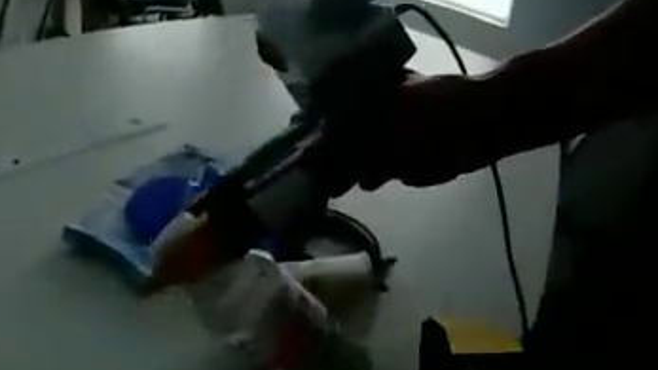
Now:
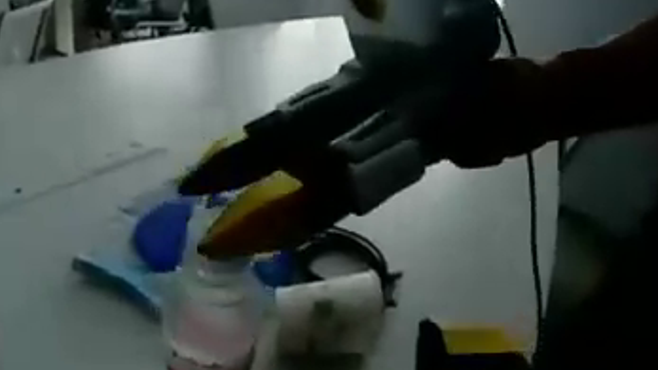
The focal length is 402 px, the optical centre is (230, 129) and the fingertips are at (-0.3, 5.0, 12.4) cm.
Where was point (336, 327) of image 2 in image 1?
[325, 304]
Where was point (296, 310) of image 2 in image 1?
[285, 286]
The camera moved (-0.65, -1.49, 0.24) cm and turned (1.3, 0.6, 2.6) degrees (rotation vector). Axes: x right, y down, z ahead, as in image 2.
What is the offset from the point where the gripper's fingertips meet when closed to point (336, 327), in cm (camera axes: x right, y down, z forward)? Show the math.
Match in image 1: (325, 304)
Lens distortion: too large to triangulate
Depth by eye ≈ 29.3 cm
Right of the camera ≈ 8.7 cm
Down from the camera ≈ 16.2 cm
From the fingertips = (right, down, depth) - fingertips = (8.7, 16.2, 29.3) - (-0.3, 5.0, 12.4) = (9.0, 11.2, 16.9) cm
Between the fingers? no
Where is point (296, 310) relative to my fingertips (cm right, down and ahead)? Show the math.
Match in image 1: (285, 286)
Lens distortion: too large to triangulate
Depth by eye ≈ 30.0 cm
Right of the camera ≈ 5.3 cm
Down from the camera ≈ 14.6 cm
From the fingertips = (right, down, depth) - fingertips = (5.3, 14.6, 30.0) - (-0.3, 5.0, 12.4) = (5.6, 9.6, 17.6) cm
Between the fingers? no
